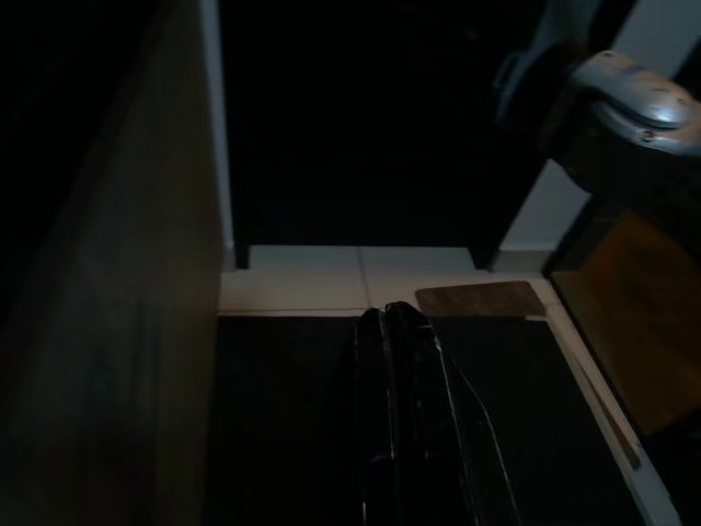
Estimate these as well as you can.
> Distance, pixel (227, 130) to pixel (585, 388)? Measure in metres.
0.922 metres
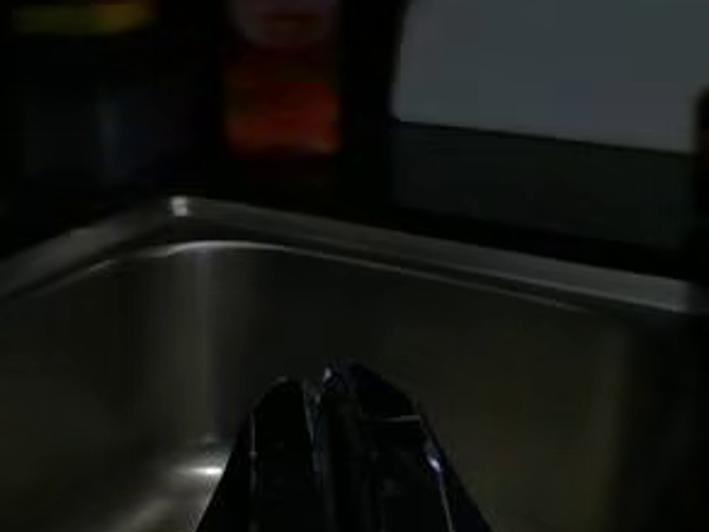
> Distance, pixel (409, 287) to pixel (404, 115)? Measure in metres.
0.288 metres
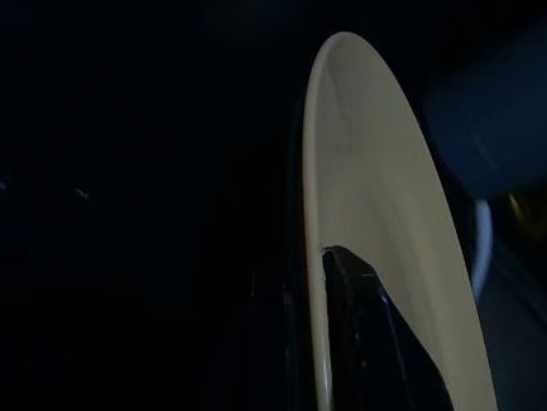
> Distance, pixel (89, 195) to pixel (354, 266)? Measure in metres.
0.108 metres
